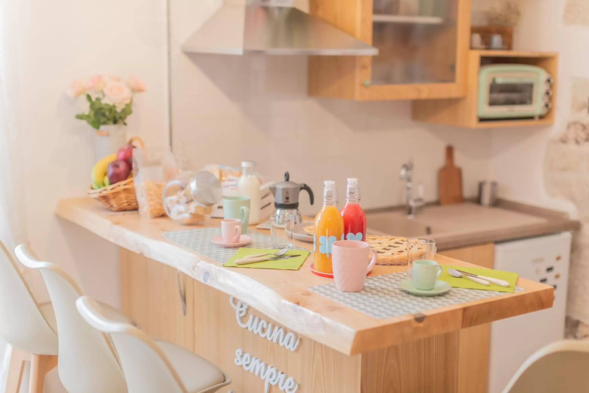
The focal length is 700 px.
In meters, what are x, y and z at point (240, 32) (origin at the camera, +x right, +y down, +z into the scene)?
(-0.20, -0.63, 2.68)

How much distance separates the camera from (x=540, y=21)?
3.58 metres

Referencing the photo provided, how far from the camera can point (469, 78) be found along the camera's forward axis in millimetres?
3295

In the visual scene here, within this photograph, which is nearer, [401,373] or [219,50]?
[401,373]

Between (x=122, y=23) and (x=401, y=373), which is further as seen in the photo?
(x=122, y=23)

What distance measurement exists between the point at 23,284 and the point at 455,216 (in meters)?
2.17

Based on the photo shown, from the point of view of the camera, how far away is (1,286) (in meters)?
2.15

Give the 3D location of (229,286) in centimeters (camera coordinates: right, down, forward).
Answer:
(-17, 24, 186)

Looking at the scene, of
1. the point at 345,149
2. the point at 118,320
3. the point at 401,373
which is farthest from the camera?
the point at 345,149

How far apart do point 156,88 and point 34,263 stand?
130 centimetres

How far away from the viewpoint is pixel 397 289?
1.74 metres

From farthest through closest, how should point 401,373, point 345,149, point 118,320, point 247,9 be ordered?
point 345,149 → point 247,9 → point 118,320 → point 401,373

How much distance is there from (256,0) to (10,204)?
1.24 m

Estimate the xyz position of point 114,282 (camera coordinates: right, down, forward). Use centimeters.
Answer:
(-78, 37, 303)

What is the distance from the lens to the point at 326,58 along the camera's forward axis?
3168 mm

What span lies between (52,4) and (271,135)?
109 cm

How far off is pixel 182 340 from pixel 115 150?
785 mm

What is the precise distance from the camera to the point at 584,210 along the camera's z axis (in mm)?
3436

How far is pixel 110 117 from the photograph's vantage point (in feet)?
8.99

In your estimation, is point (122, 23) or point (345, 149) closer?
point (122, 23)

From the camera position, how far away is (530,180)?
371 centimetres

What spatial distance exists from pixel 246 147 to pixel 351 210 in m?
1.39

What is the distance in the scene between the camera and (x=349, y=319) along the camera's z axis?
5.01ft
